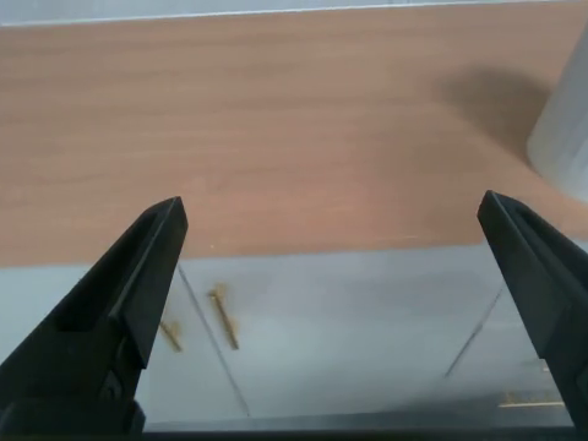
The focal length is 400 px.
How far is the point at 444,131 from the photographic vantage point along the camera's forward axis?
52.8 centimetres

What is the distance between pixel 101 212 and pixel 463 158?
0.434m

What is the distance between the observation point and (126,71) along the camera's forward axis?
66.0cm

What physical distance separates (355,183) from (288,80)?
0.256m

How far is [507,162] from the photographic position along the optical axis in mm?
481

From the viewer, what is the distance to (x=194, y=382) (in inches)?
31.53

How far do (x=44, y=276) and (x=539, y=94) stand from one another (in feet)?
2.308

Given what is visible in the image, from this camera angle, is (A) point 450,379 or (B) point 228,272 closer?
(B) point 228,272

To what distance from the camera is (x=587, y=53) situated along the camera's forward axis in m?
0.359

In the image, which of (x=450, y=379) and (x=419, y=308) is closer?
(x=419, y=308)

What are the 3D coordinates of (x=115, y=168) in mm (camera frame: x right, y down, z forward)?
(-217, -64, 493)

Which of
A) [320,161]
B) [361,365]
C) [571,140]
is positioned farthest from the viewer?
[361,365]

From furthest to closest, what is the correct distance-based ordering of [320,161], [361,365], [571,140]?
[361,365], [320,161], [571,140]

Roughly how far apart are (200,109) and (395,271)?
35.5 centimetres

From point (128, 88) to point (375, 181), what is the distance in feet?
1.369

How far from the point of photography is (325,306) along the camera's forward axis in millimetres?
528

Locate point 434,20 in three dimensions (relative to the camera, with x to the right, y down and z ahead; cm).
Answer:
(28.5, -40.5, 78.8)

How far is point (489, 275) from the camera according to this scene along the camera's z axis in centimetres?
47.1

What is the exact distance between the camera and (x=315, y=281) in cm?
47.0

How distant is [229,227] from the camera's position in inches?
16.54

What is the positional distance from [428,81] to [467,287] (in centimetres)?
32.9

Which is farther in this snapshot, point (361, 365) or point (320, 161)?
point (361, 365)

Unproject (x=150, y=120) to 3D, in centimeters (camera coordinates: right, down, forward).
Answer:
(-19.9, -14.0, 56.0)
